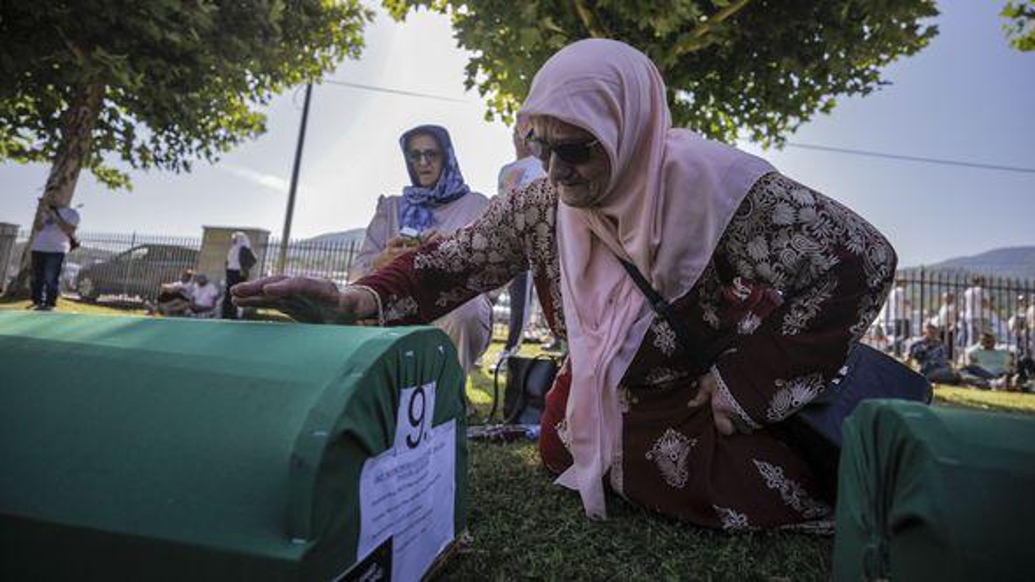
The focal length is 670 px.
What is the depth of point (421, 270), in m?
1.396
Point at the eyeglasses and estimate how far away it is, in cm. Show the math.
Location: (562, 149)
Opposite edges: (528, 146), (592, 153)
Apparent span = √((592 − 528)² + (153 − 146)²) = 64 px
Physical span ≈ 11.0 cm
Depth = focal length × physical span ÷ apparent span = 670 × 11.0 ÷ 64 = 115.2 cm
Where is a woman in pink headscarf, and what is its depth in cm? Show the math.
Location: (697, 256)
Opposite edges: (513, 193), (828, 509)
Apparent span = √((828 − 513)² + (509 − 193)²) = 446 px
Physical span ≈ 79.9 cm
Depth = focal length × physical span ÷ apparent span = 670 × 79.9 ÷ 446 = 120.0 cm
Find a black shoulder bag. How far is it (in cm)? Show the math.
Location: (830, 400)
Opposite edges: (616, 256), (928, 400)
Apparent span = √((928 − 616)² + (400 − 256)²) = 344 px
Physical span ≈ 60.6 cm
Depth = focal length × physical span ÷ apparent span = 670 × 60.6 ÷ 344 = 118.0 cm
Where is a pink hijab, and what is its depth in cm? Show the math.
Location: (628, 225)
Opposite edges: (600, 516), (642, 56)
Apparent span = √((642 − 600)² + (516 − 56)²) = 462 px
Physical span ≈ 83.1 cm
Depth = focal length × physical span ÷ apparent span = 670 × 83.1 ÷ 462 = 120.5 cm
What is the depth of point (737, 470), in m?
1.174
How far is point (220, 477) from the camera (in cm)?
64.2
